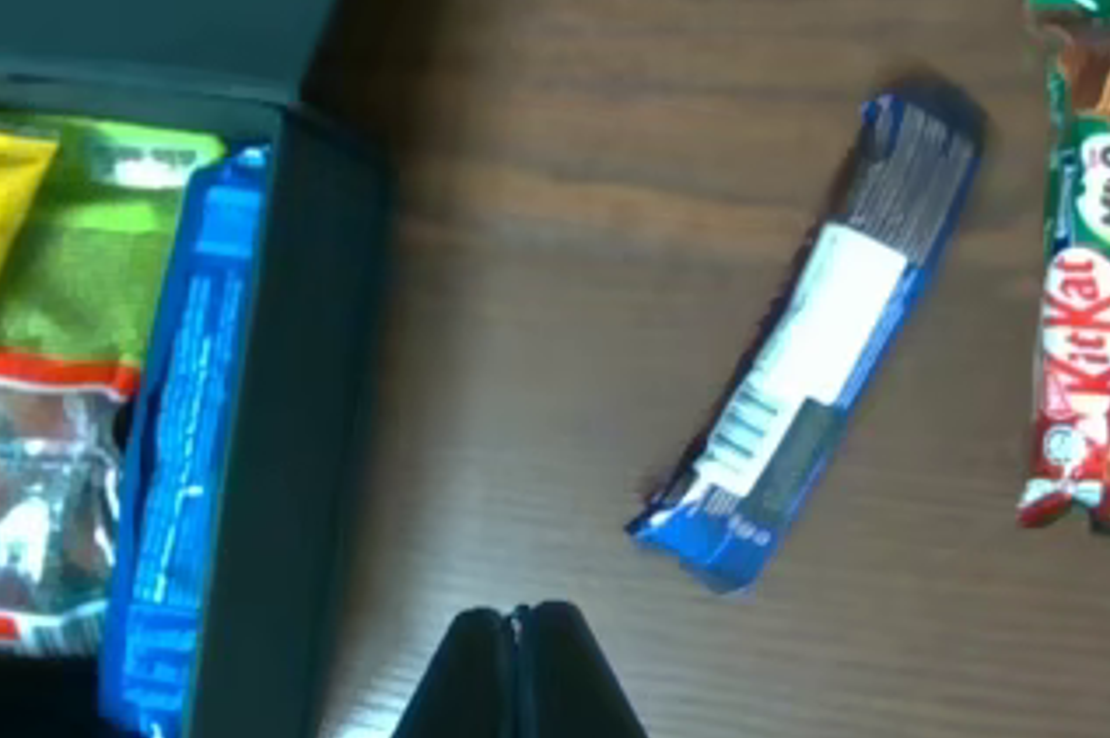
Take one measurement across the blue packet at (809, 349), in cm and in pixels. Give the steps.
Physical span ≈ 14.6 cm
Opposite edges: (686, 569), (954, 93)
Span in pixels = √((954 - 686)² + (569 - 93)²) = 546 px
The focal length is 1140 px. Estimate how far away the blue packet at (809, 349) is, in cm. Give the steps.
Depth = focal length × physical span / span in pixels = 1140 × 14.6 / 546 = 30.5 cm
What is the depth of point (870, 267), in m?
0.282
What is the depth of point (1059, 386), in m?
0.274
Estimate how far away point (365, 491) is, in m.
0.332
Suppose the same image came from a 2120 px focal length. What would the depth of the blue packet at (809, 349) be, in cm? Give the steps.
Depth = focal length × physical span / span in pixels = 2120 × 14.6 / 546 = 56.7 cm
